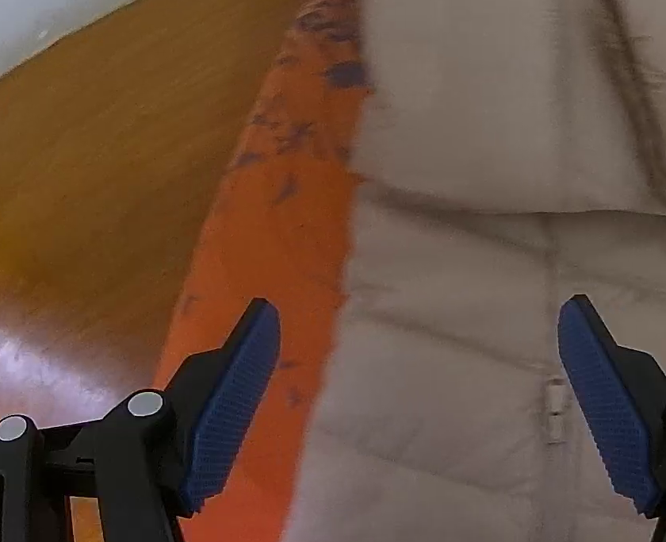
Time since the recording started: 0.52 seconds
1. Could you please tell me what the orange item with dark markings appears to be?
It appears to be a patterned cloth or cover.
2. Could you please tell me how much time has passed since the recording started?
0.52 seconds have passed since the recording started.
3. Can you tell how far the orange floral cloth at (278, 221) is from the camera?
19.7 cm
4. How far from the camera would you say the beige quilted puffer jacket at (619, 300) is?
17.6 cm
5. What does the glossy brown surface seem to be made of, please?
It seems to be made of polished wood.
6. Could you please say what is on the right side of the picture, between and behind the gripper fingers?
A beige quilted jacket
